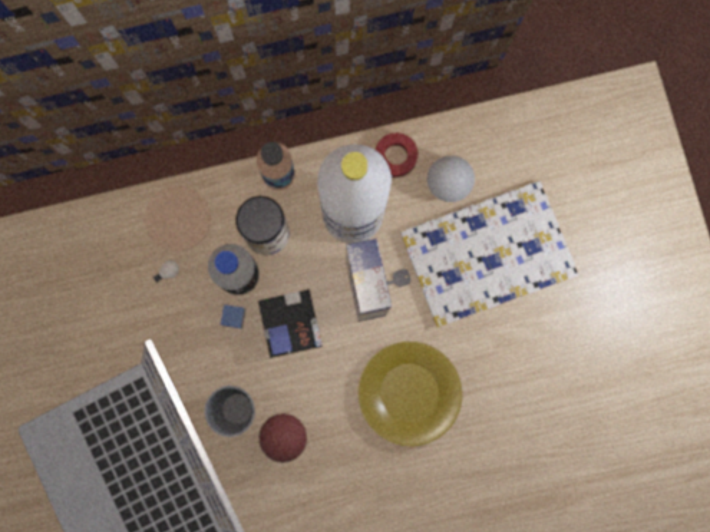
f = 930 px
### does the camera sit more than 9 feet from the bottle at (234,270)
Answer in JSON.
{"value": false}

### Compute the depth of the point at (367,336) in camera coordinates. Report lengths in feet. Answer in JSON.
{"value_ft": 4.4}

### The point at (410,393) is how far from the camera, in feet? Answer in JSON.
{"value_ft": 4.3}

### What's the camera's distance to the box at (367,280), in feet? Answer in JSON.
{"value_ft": 3.8}

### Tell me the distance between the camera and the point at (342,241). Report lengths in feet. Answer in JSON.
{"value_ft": 4.4}

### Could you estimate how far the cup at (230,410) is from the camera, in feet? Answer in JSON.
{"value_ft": 4.3}

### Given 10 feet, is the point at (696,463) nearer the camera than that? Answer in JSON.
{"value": true}

